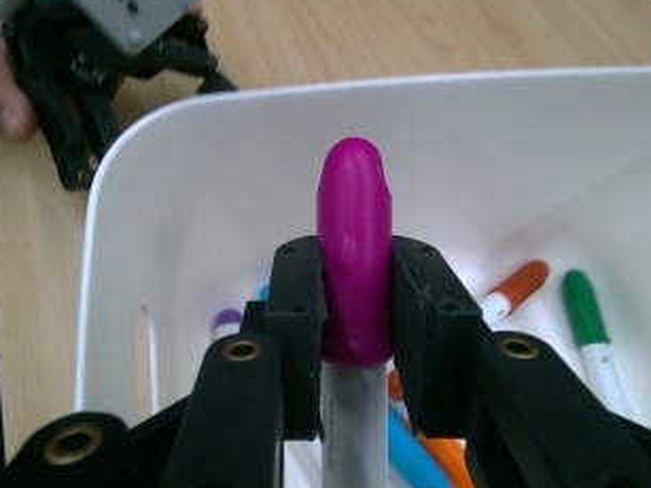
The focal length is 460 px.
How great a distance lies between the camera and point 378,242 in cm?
9.4

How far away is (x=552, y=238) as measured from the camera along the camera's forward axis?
272mm

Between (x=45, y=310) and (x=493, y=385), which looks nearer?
(x=493, y=385)

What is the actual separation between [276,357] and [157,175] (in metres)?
0.10

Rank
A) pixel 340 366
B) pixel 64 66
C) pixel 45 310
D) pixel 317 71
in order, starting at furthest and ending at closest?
pixel 317 71 → pixel 45 310 → pixel 64 66 → pixel 340 366

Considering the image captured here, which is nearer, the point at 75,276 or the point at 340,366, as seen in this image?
the point at 340,366

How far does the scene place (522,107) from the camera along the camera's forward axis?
0.17 meters

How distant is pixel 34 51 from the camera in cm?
20.6

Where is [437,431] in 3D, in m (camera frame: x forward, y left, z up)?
(0.077, -0.019, -0.031)

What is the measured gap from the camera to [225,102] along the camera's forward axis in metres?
0.14

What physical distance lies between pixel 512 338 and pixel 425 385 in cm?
1.5

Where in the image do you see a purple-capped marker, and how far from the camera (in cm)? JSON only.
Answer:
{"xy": [355, 253], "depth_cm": 9.3}

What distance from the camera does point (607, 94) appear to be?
0.563 ft

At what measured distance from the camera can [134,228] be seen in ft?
0.47

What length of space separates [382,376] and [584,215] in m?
0.21

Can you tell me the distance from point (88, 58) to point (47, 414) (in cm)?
17.6

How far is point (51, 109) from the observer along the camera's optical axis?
0.21m

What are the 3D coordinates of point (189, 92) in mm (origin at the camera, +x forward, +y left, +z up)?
(329, 98, 109)
